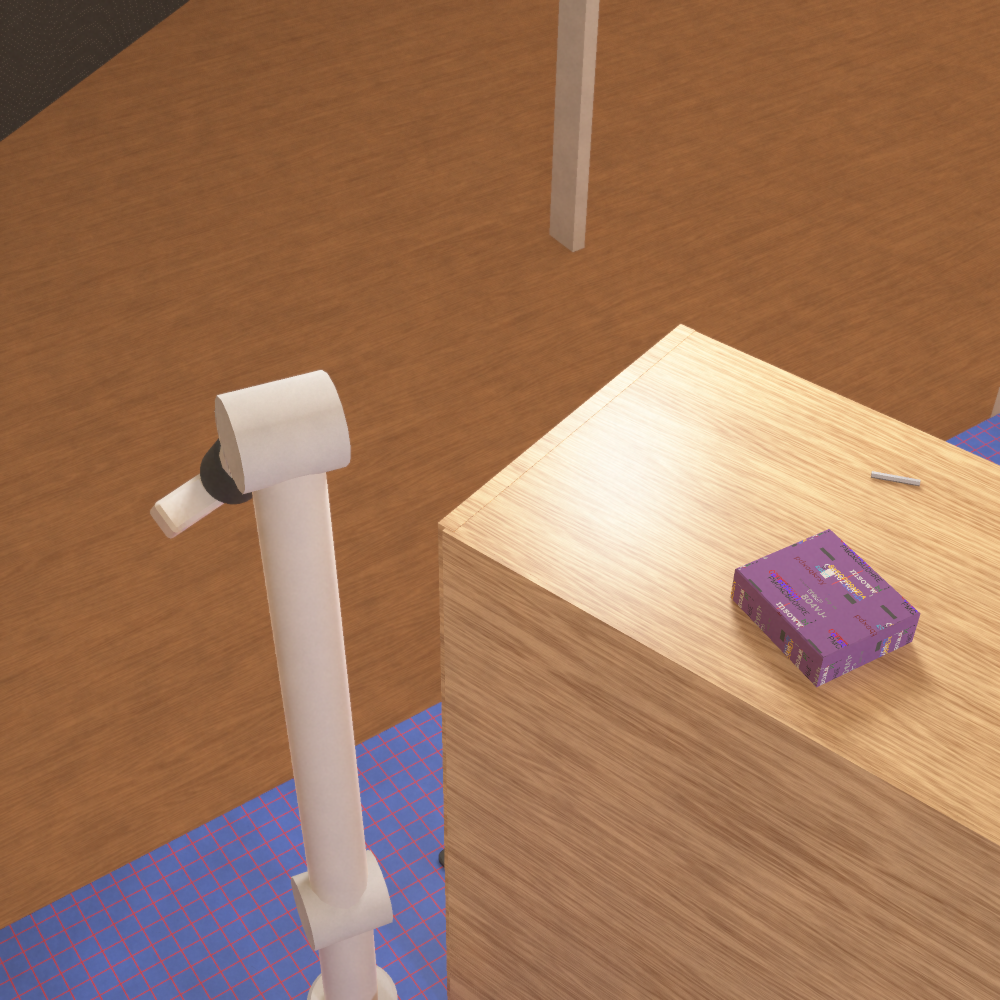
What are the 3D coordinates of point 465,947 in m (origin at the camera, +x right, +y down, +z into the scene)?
(-0.030, 0.394, 1.296)

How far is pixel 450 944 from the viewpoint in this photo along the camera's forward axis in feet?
4.31

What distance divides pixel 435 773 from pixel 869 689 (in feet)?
2.66

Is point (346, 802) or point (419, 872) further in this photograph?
point (419, 872)

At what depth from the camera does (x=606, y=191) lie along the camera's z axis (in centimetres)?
388.2

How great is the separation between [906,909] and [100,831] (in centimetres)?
176.3

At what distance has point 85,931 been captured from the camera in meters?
1.46

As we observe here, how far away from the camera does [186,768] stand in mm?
2469

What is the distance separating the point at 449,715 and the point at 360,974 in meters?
0.34

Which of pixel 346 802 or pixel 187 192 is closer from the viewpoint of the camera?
pixel 346 802

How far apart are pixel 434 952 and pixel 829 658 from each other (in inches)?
28.72

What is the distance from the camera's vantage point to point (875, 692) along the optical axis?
0.88 m

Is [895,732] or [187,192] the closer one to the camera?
[895,732]

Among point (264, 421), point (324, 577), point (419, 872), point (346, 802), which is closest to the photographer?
point (264, 421)

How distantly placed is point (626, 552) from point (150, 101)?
3.63 meters

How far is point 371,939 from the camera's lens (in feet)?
4.24

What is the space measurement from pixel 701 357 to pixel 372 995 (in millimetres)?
661

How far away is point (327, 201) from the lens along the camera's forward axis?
3825mm

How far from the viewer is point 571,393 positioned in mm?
3240

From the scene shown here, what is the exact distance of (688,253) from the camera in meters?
3.67

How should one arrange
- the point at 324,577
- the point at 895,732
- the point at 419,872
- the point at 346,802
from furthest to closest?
the point at 419,872 > the point at 346,802 > the point at 324,577 > the point at 895,732

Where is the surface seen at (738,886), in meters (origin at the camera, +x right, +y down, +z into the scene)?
(0.158, 0.256, 0.976)

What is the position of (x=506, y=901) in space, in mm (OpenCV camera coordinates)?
(5, 327, 1200)
